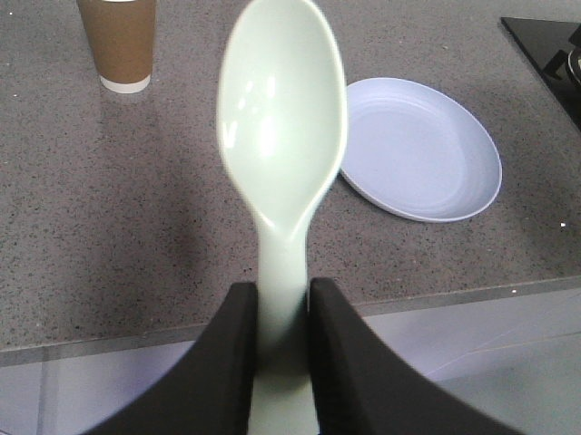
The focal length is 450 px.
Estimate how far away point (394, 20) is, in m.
0.74
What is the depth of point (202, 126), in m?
0.53
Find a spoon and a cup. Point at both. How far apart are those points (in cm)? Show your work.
Spoon: at (281, 126), depth ≈ 13.3 cm
Cup: at (120, 26), depth ≈ 45.0 cm
Difference in the image plane ≈ 21.9 cm
Depth difference = 45.0 − 13.3 = 31.7 cm
Straight-line distance = √(difference in the image plane² + depth difference²) = √(21.9² + 31.7²) = 38.5 cm
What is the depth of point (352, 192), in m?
0.52
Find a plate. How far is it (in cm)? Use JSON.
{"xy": [422, 159], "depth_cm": 56.0}
